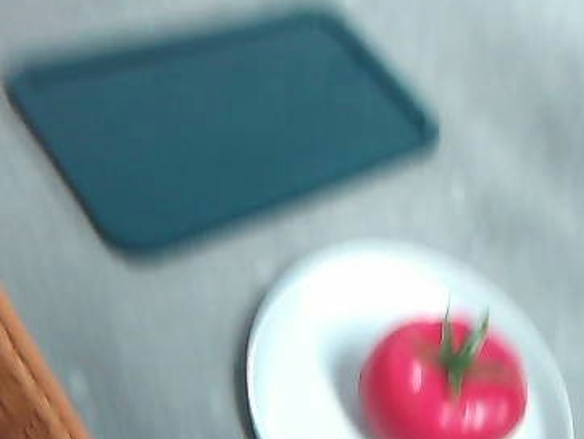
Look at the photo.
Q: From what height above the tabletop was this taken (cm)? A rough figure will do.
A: 35
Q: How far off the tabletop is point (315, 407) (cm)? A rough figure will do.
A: 0
